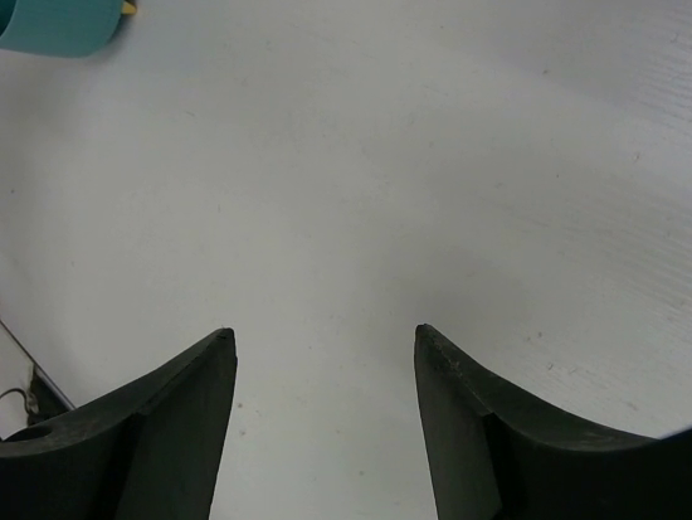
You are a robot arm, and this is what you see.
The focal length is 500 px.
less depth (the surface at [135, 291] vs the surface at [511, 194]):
the surface at [511, 194]
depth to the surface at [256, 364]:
41.5 centimeters
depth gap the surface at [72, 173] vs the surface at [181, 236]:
9.1 centimeters
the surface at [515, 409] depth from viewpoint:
8.3 centimeters
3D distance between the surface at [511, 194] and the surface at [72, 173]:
47.0 centimeters
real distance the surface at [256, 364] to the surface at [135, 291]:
17.3 centimeters
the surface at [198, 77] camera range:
39.8 centimeters
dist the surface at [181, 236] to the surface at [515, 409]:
40.2 centimeters
